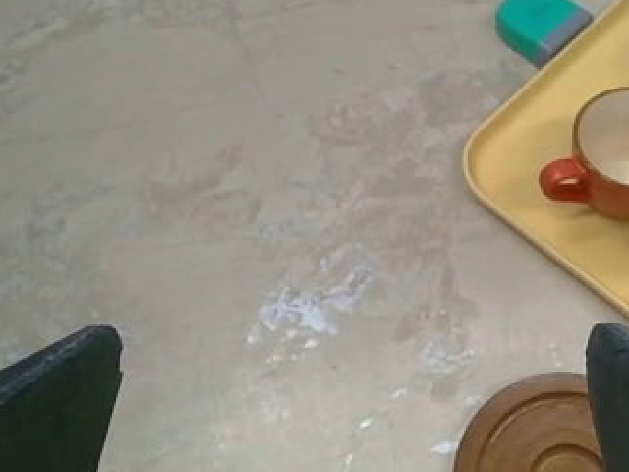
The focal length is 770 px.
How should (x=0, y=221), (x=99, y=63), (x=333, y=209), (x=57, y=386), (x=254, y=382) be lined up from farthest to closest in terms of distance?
(x=99, y=63)
(x=0, y=221)
(x=333, y=209)
(x=254, y=382)
(x=57, y=386)

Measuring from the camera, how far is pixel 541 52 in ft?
1.509

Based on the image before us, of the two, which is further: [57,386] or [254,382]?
[254,382]

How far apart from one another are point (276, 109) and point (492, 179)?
148mm

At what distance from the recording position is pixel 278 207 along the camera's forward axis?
18.13 inches

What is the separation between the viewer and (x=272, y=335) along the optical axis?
423mm

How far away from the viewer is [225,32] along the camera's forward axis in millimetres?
535

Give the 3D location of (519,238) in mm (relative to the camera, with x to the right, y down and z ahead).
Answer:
(116, 2, 421)

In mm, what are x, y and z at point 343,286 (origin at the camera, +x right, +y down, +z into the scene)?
(17, 28, 429)

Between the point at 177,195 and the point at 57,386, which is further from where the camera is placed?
the point at 177,195

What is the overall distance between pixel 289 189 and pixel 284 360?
0.350ft

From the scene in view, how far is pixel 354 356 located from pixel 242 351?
6.2 cm

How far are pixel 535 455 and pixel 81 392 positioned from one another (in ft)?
0.912

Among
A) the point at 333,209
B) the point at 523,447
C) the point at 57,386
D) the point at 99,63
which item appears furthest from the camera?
the point at 99,63

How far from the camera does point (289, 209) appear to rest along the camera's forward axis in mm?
458

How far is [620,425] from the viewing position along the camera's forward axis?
0.125m

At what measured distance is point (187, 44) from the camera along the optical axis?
0.536m

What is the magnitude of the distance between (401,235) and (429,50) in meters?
0.137

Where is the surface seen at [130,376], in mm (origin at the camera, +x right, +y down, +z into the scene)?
(-98, 76, 427)

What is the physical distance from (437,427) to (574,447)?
6.8 cm

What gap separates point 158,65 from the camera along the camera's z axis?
1.741 ft

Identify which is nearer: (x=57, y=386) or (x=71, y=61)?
(x=57, y=386)

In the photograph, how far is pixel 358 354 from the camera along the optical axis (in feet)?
1.339
